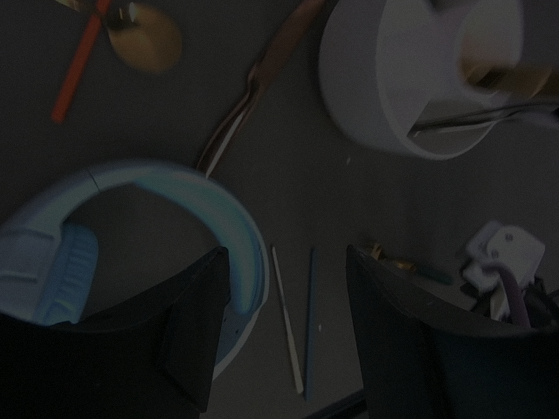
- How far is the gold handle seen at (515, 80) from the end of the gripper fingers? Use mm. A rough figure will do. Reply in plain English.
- From the end effector fingertips to the gold handle seen at (515, 80) it is 197 mm.
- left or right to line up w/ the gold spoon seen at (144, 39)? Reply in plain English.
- The lateral correction needed for the gold spoon seen at (144, 39) is to the left.
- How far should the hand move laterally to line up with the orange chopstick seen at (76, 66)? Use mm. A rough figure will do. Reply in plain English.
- The left/right displacement of the orange chopstick seen at (76, 66) relative to the tool tip is 137 mm to the left.
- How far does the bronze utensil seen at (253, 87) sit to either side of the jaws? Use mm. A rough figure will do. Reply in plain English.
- Measured left/right from the fingertips, the bronze utensil seen at (253, 87) sits 27 mm to the left.
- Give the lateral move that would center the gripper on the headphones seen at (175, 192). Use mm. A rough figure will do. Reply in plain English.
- The side-to-side move that centers the gripper on the headphones seen at (175, 192) is 76 mm to the left.
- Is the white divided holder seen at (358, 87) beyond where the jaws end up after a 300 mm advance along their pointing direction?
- No
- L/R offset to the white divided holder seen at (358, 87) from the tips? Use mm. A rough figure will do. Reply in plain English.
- Lining my fingers up with the white divided holder seen at (358, 87) takes a sideways move of 51 mm to the right.
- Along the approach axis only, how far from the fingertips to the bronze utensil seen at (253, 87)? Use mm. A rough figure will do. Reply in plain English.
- The fingertips would draw level with the bronze utensil seen at (253, 87) after a forward move of 174 mm.
